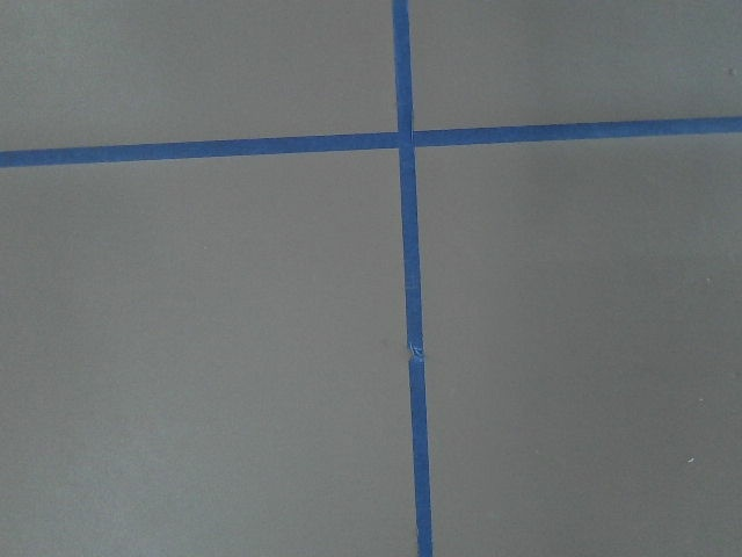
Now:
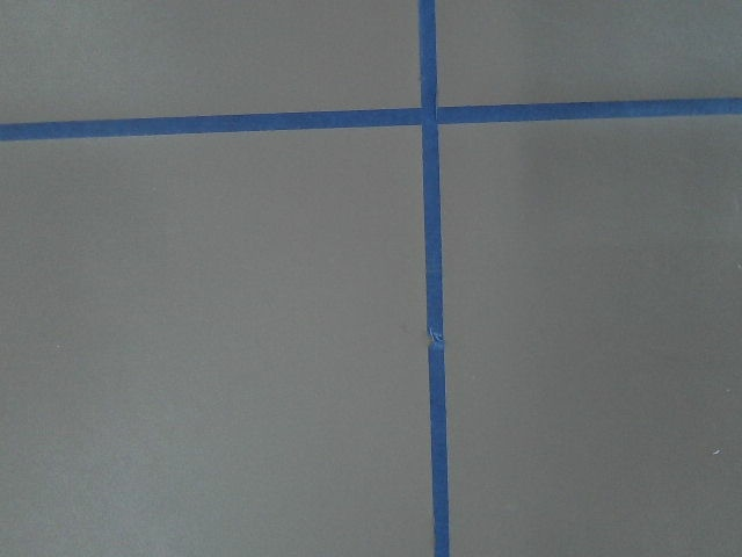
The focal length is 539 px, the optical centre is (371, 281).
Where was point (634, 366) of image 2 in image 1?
[608, 377]
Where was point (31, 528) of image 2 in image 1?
[26, 541]
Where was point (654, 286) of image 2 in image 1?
[625, 299]
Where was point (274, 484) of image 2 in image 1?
[261, 496]
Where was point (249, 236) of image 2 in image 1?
[235, 256]
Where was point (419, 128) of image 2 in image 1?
[396, 151]
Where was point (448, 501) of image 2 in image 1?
[430, 511]
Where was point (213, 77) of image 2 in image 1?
[199, 104]
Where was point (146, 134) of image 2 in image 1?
[135, 159]
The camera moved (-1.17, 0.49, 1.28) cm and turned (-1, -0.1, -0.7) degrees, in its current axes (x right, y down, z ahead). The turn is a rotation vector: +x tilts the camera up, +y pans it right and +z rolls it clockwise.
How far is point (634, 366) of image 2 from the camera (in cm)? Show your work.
In image 1: (608, 377)
Lens distortion: small
With the camera's turn undone = (608, 377) rotated by (1, 0.1, 0.7) degrees = (607, 370)
Disparity in x = 607 - 634 = -27 px
Pixels from centre = 607 - 371 = 236 px
Depth = (focal length * move right - pixels from centre * move ahead) / disparity = (539 * (-1.17) - 236 * 1.28) / (-27) = (-630.63 - 302.08) / (-27) = -932.71 / (-27) = 34.5 cm
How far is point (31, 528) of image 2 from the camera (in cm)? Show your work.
In image 1: (26, 541)
Lens distortion: small
With the camera's turn undone = (26, 541) rotated by (1, 0.1, 0.7) degrees = (27, 525)
Disparity in x = 27 - 31 = -4 px, too small to triangulate
Estimated depth: about 35.0 cm
